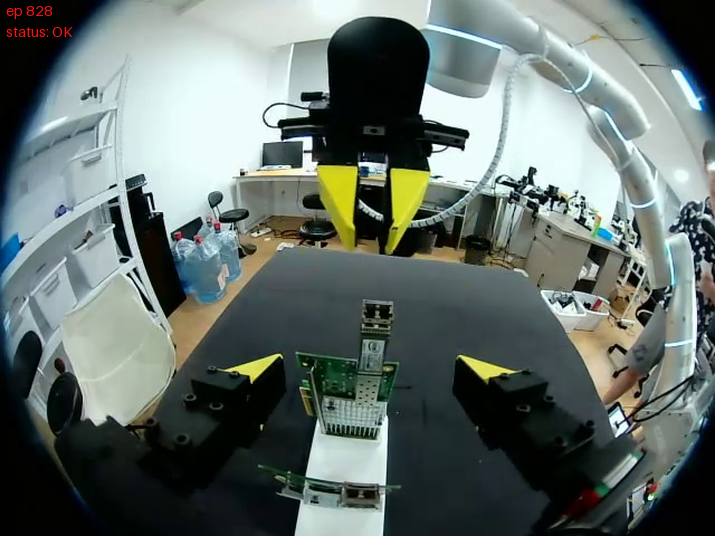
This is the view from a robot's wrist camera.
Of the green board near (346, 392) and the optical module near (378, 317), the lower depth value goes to the optical module.
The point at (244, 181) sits 226 cm from the camera.
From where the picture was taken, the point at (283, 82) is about 221 cm away.
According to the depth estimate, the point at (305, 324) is 37 cm from the camera.
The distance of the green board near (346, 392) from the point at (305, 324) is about 23 cm.
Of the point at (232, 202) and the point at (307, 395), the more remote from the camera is the point at (232, 202).
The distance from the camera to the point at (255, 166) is 263 cm.
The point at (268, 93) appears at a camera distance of 230 cm.
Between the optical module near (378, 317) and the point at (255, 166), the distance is 326 cm.
